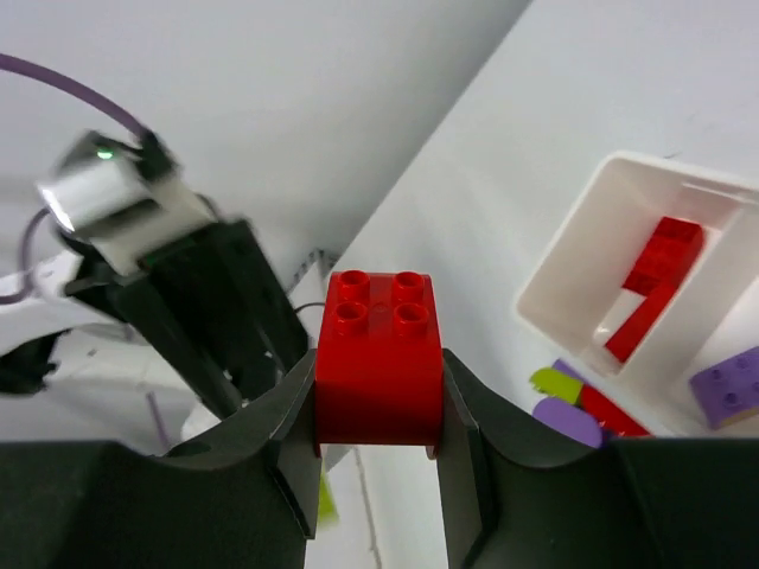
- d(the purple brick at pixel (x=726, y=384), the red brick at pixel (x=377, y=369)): 28 cm
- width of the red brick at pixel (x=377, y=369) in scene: 3 cm
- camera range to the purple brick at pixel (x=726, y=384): 29 cm
